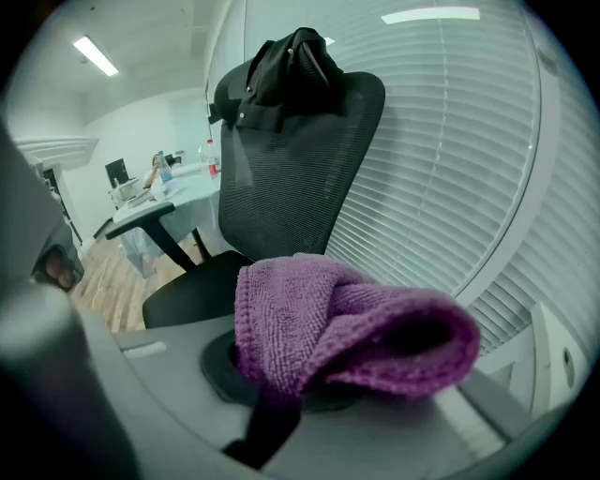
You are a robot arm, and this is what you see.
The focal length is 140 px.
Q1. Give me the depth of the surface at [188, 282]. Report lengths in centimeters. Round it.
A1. around 46 cm

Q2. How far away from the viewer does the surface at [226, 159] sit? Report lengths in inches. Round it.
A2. around 18 in

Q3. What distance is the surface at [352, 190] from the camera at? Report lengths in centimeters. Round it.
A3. around 34 cm

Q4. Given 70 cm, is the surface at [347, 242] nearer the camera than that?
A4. yes

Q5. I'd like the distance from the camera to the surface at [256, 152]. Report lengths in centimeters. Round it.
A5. around 36 cm

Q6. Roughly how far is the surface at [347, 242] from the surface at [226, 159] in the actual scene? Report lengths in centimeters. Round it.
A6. around 50 cm

